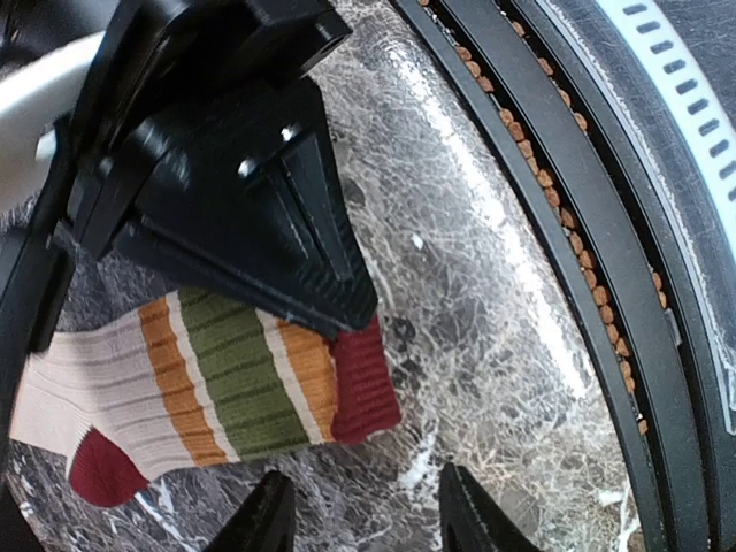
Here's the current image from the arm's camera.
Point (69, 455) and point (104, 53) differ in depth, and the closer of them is point (104, 53).
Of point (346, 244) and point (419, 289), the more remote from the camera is point (419, 289).
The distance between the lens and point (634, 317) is 133 mm.
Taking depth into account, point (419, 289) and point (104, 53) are 122 mm apart.
